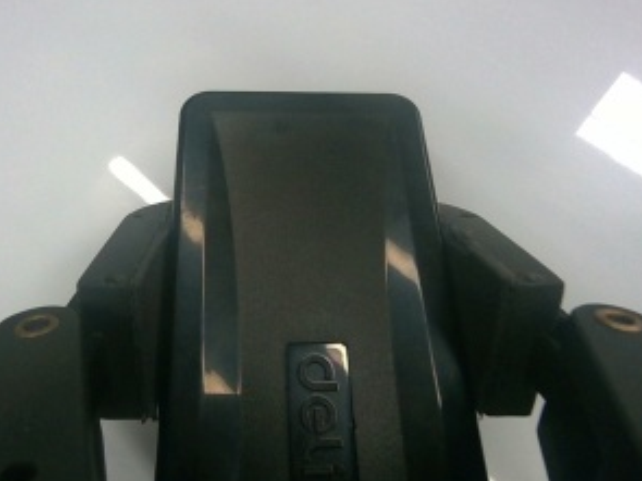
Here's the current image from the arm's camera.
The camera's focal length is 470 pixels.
(1) How far is the black eraser at (305,299) from the point at (181,227)? (in centimetres) Tell me briefly.
Solution: Around 2.6 centimetres.
(2) How far is the point at (173,310) from the point at (610,423)? (in centimetres) Tell me briefly.
Solution: Around 6.2 centimetres.
(3) How far is the point at (344,153) from the point at (292,414)? (in centimetres) Tell me briefly.
Solution: Around 5.0 centimetres.
(4) How far is the point at (205,392) from the point at (194,116)? (in centimetres) Tell me briefly.
Solution: Around 5.6 centimetres.
(5) the depth at the point at (194,116)? (in centimetres) Tell me briefly.
Solution: Roughly 9.6 centimetres.
